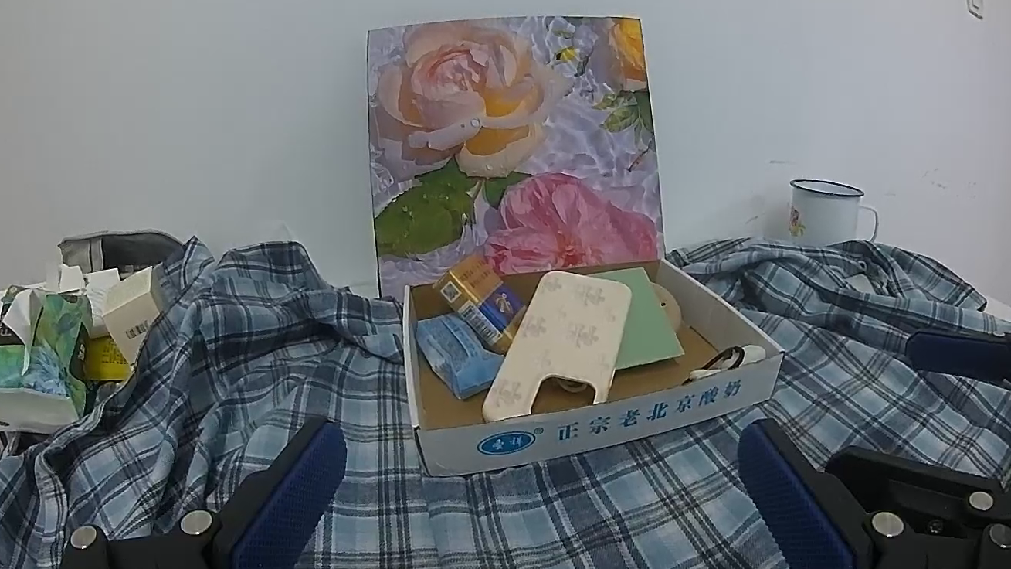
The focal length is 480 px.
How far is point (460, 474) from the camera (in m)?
0.25
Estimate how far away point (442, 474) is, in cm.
24.8
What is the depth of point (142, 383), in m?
0.28
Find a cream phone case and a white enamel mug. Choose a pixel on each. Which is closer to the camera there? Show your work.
Cream phone case: pixel (571, 332), depth ≈ 32.8 cm
White enamel mug: pixel (828, 210), depth ≈ 51.4 cm
Depths: 32.8 < 51.4
Closer to the camera: cream phone case
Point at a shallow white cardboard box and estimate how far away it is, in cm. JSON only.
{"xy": [562, 433], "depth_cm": 25.4}
